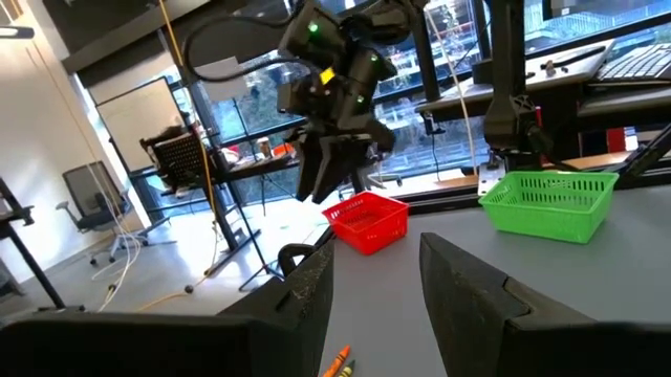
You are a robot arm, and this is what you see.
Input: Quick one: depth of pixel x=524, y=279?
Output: 0.414 metres
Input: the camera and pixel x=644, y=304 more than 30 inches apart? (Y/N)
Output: N
